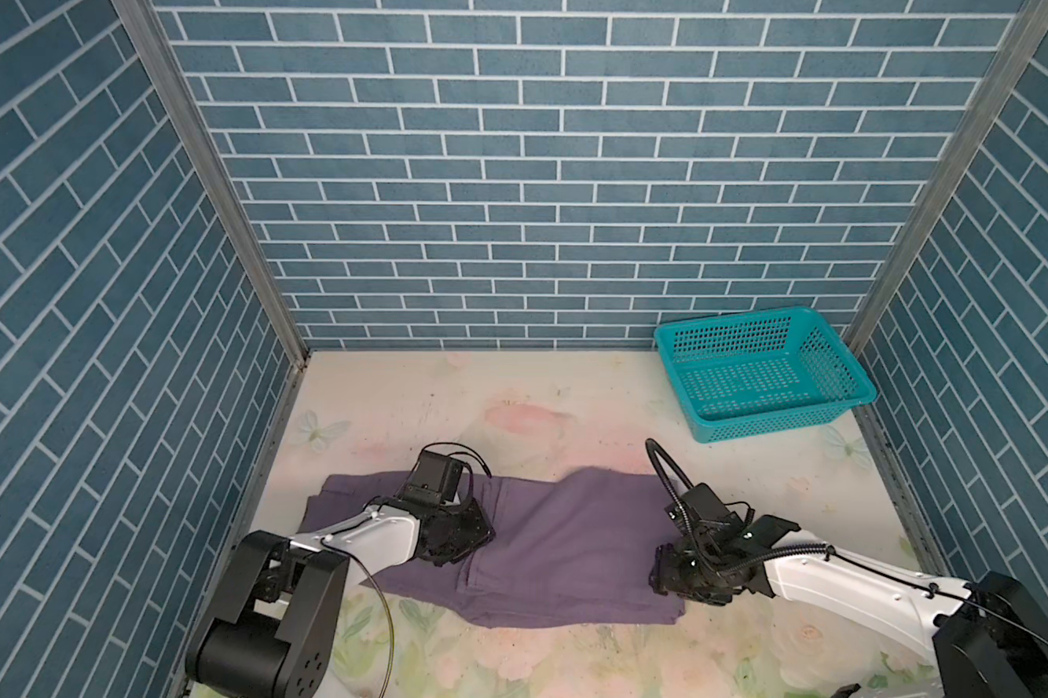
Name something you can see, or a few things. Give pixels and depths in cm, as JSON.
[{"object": "teal plastic basket", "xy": [739, 374], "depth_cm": 119.9}]
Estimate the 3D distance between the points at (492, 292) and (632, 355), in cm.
32.7
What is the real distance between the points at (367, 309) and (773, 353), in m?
0.85
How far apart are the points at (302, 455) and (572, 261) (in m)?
0.62
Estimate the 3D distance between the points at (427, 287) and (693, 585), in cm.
74.3
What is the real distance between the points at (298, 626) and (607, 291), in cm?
86.0
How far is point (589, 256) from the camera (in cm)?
108.0
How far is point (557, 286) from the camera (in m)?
1.14
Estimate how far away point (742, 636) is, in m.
0.86
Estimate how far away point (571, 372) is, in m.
1.23
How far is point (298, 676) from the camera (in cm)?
45.5
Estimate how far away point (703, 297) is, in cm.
117.0
